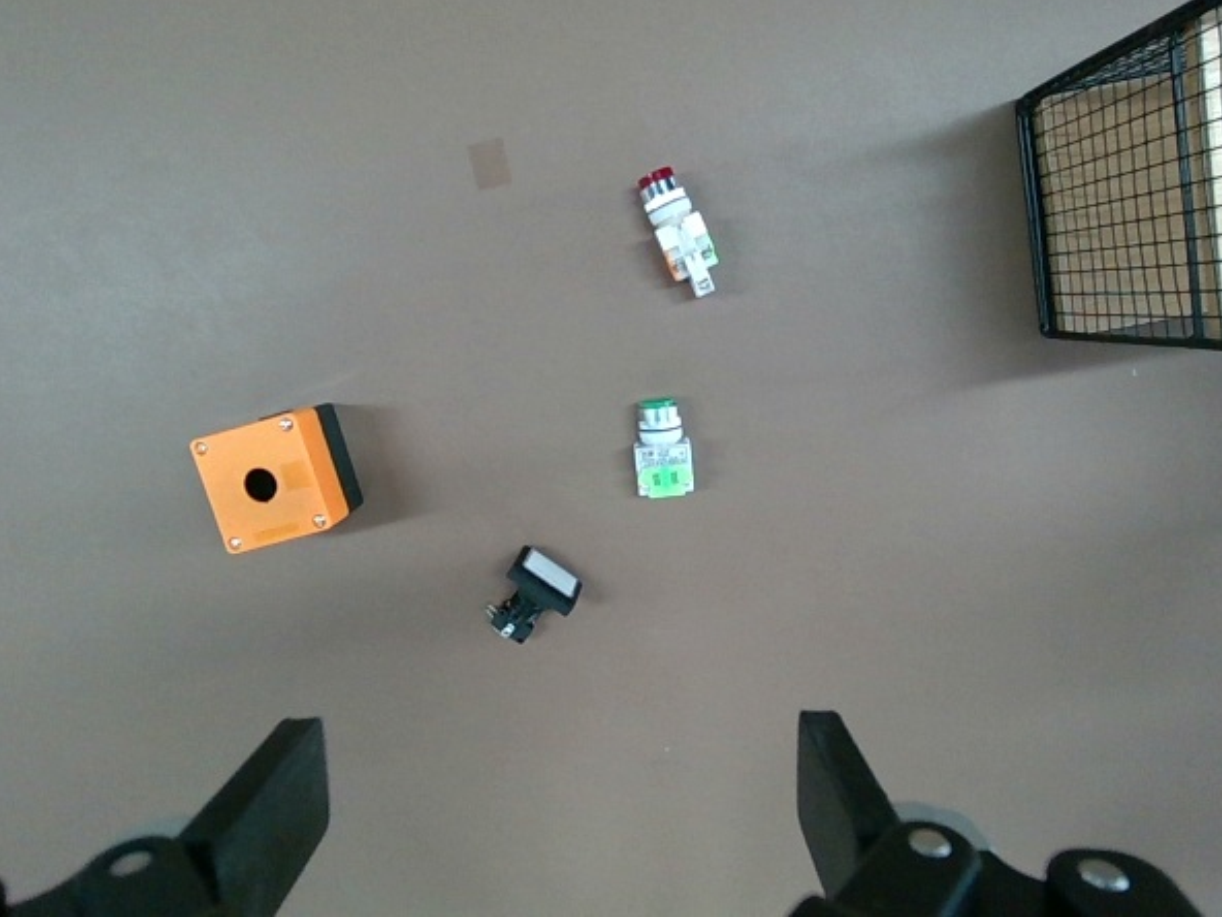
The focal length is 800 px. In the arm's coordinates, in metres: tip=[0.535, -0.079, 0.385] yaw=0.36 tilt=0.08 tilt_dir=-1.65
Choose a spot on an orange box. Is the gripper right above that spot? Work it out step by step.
Orange box: pixel (277, 478)
Spot straight below the gripper: (623, 427)
Error right in the picture ≈ -0.214 m
Error up in the picture ≈ -0.019 m
Picture right, in the arm's axes = (cos(yaw), sin(yaw)) = (cos(0.36), sin(0.36)) = (0.936, 0.352)
Picture up, in the arm's axes = (-sin(yaw), cos(yaw)) = (-0.352, 0.936)
Move = error right · picture right + error up · picture up = -0.214 · (0.936, 0.352) + (-0.019) · (-0.352, 0.936) = (-0.194, -0.093) m
New position = tip + move = (0.535, -0.079) + (-0.194, -0.093) = (0.341, -0.172) m
Distance to move = √((-0.194)² + (-0.093)²) = 0.215 m
Lined up (within 0.02 m)? 0.215 ≥ 0.02, so no
